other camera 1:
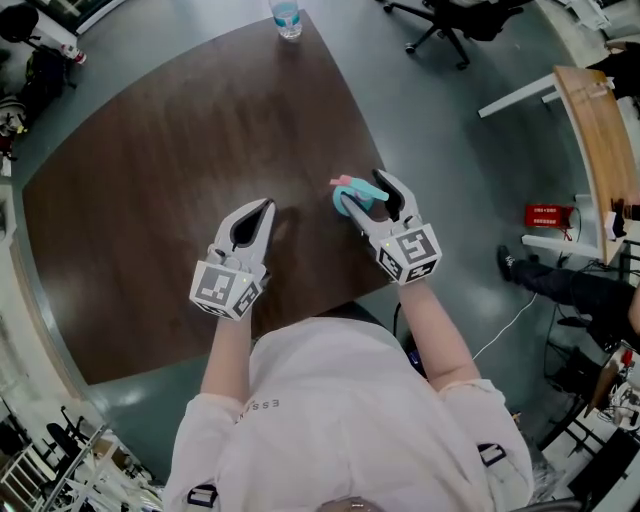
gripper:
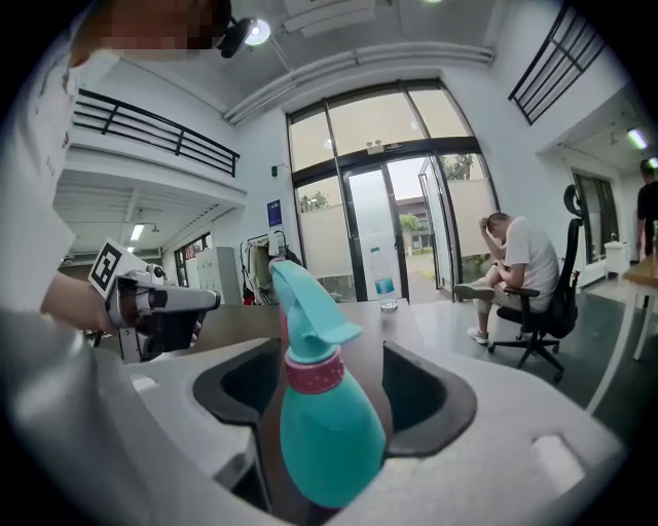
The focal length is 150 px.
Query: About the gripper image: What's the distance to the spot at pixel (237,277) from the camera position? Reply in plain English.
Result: Approximately 3.04 m.
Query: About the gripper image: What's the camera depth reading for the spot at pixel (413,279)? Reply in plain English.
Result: Roughly 2.58 m from the viewpoint.
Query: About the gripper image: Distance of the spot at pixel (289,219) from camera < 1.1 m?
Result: No.
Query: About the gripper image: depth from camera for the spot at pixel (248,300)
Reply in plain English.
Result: Maybe 2.53 m.
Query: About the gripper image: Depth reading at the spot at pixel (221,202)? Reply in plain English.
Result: 2.46 m or so.
